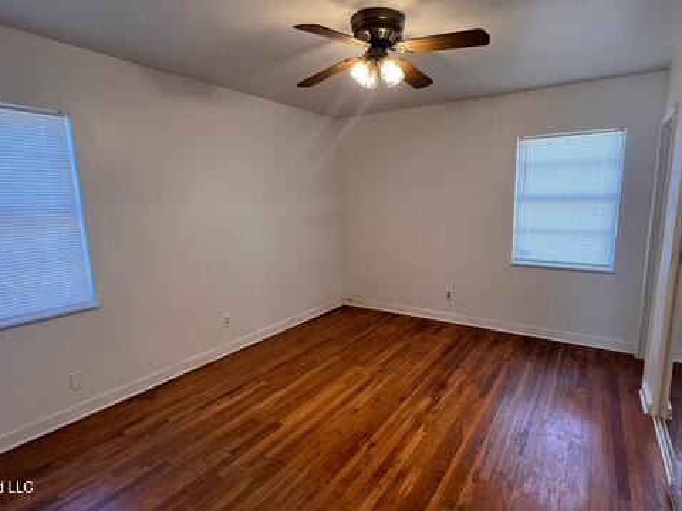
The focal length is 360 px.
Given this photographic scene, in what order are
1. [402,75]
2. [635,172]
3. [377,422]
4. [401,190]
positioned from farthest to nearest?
[401,190] > [635,172] > [377,422] > [402,75]

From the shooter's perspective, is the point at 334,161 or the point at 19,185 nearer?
the point at 19,185

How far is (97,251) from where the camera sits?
274cm

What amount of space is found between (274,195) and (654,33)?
3.40 meters

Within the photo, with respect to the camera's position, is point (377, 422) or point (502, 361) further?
point (502, 361)

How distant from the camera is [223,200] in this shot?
3.52m

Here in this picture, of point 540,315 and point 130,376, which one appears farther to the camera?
point 540,315

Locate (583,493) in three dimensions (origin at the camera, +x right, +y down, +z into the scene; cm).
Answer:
(125, 122, 171)

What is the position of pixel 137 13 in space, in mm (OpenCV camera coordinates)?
(-1095, -1323, 2076)

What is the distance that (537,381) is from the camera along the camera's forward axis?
2.79 m

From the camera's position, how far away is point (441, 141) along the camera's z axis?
3.97 metres

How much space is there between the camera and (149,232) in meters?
3.02

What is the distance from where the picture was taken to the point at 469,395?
266 centimetres

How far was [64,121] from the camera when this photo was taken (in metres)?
2.54

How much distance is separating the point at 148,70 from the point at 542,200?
367 cm

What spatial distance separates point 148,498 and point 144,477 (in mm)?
179

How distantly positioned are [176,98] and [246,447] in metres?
2.72

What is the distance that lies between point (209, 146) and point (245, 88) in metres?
0.65

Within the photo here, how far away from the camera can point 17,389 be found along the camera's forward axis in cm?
244

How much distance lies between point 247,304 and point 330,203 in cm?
175

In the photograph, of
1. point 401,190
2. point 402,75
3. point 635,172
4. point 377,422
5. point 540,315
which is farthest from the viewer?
point 401,190

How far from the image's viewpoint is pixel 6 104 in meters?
2.32

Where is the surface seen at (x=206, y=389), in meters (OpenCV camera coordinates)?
(-1.06, 1.08, 3.01)
